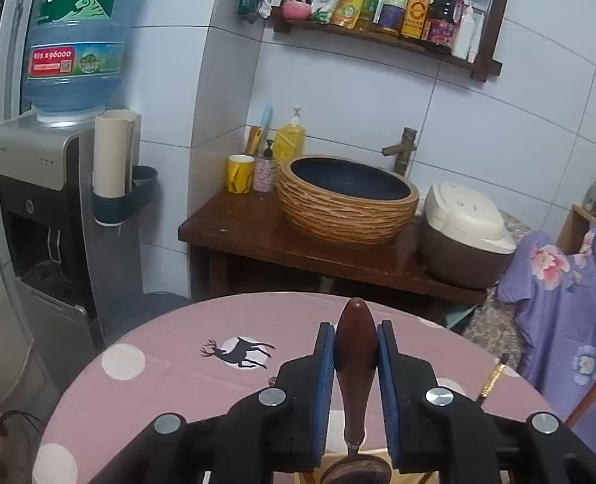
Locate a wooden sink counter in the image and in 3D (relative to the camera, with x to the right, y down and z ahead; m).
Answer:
[266,233], at (-0.081, -0.022, 0.865)

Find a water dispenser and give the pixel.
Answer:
(53,204)

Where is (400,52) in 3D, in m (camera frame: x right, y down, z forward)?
(0.308, -0.616, 0.952)

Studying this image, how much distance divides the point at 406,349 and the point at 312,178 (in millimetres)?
609

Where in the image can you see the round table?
(130, 406)

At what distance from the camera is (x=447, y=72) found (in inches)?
37.33

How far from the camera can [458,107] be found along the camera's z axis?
0.994 metres

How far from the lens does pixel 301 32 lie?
98.1 centimetres

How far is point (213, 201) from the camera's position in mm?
996

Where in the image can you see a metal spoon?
(355, 475)

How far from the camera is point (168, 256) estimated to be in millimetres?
958

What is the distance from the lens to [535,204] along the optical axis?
107.4 cm

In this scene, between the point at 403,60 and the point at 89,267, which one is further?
the point at 403,60

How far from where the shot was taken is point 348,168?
104.9 centimetres

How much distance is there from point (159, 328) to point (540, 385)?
0.909 meters

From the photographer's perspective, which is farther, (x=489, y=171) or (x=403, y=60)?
(x=489, y=171)

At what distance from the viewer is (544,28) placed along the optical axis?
2.573 feet

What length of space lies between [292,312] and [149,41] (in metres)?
0.726

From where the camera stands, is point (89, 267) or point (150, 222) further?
point (150, 222)

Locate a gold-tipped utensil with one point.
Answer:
(493, 378)

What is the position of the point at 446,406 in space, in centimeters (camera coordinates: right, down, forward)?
(3.3, 3.8, 6.7)

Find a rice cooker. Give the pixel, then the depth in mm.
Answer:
(464,233), 682 mm

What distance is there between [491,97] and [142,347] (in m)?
1.193
